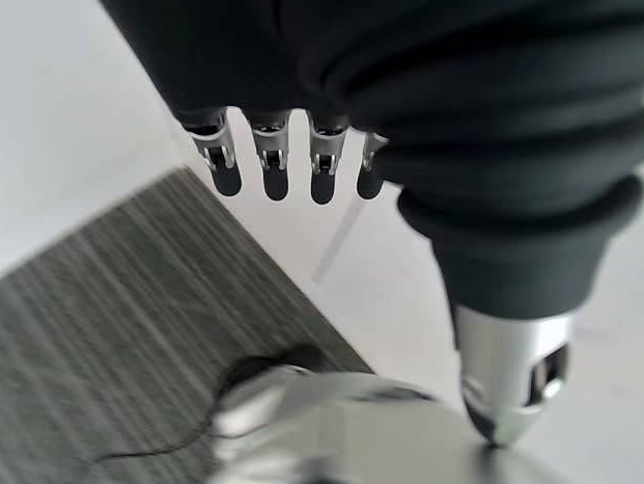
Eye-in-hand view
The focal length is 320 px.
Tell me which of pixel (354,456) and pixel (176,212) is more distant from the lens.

pixel (176,212)

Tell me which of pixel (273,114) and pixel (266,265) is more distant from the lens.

pixel (266,265)

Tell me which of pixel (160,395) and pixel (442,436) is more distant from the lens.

pixel (160,395)

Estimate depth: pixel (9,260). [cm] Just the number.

61.1

